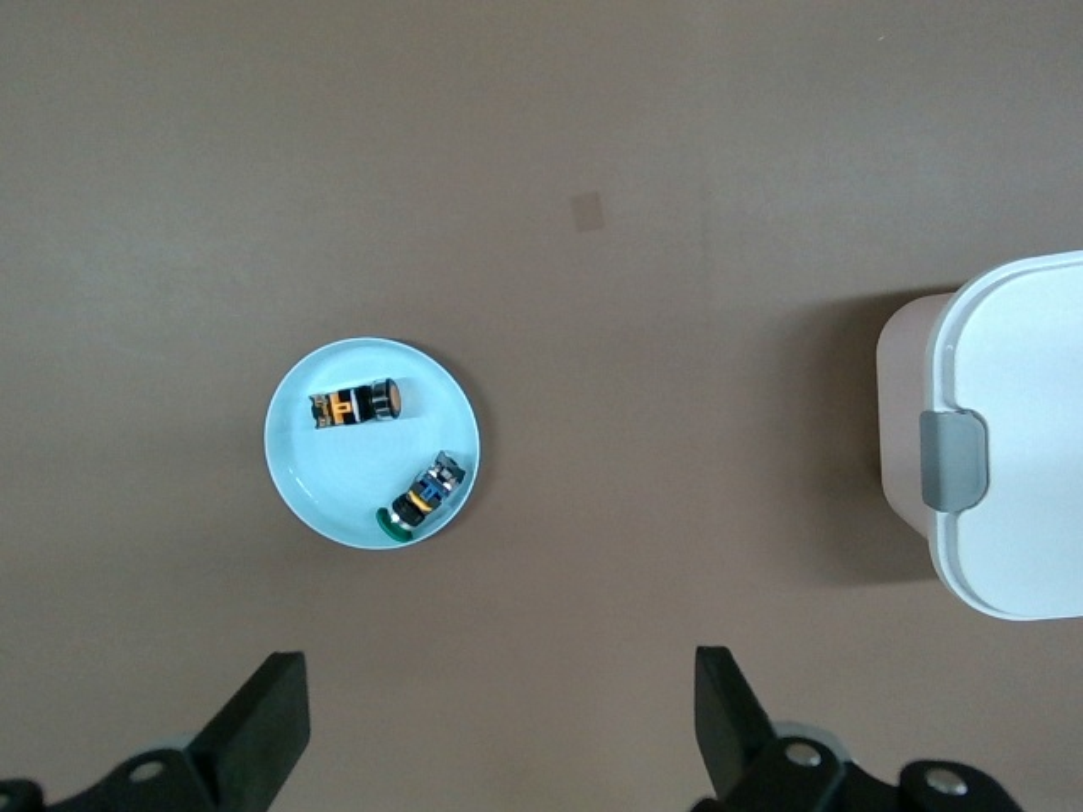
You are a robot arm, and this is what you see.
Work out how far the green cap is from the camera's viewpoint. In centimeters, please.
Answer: 55 cm.
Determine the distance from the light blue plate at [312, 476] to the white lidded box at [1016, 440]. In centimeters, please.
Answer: 53 cm.
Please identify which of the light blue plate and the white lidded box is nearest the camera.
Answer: The white lidded box.
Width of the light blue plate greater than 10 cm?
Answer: Yes.
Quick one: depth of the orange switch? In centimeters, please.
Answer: 53 cm.
